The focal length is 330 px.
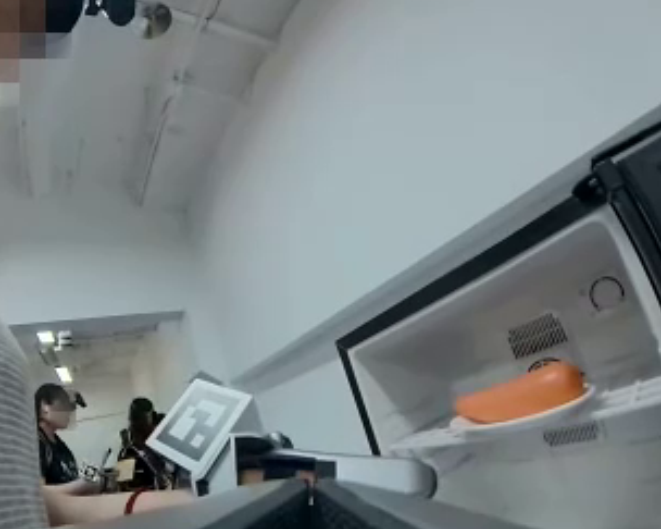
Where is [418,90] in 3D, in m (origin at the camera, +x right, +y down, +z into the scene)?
(0.314, -0.623, 1.130)

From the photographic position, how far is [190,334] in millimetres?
2387

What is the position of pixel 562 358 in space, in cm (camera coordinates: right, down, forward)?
(34.9, 12.6, 42.7)

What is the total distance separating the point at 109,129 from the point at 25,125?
0.607 meters

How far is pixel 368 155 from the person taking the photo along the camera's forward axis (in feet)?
4.306

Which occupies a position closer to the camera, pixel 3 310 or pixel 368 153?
pixel 368 153

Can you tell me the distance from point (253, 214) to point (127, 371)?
11.691 ft

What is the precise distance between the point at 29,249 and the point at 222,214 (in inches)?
60.45

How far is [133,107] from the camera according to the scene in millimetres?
2060

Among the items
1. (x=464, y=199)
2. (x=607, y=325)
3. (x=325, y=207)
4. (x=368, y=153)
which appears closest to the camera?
(x=607, y=325)

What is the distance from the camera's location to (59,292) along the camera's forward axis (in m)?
1.948

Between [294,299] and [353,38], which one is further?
[294,299]

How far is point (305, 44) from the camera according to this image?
5.279ft

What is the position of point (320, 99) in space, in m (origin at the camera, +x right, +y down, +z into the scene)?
(-0.038, -0.788, 1.527)

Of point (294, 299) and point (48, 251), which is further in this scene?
point (48, 251)

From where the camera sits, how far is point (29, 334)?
182.3 cm

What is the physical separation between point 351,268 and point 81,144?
2.289 metres

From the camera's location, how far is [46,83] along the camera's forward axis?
60.79 inches

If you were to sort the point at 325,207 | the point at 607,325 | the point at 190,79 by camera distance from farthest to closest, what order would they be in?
the point at 190,79, the point at 325,207, the point at 607,325

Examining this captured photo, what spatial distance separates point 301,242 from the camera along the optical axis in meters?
1.639

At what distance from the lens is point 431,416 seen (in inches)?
20.33

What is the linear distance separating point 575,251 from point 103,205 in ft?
10.209

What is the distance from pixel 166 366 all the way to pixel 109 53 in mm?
2950
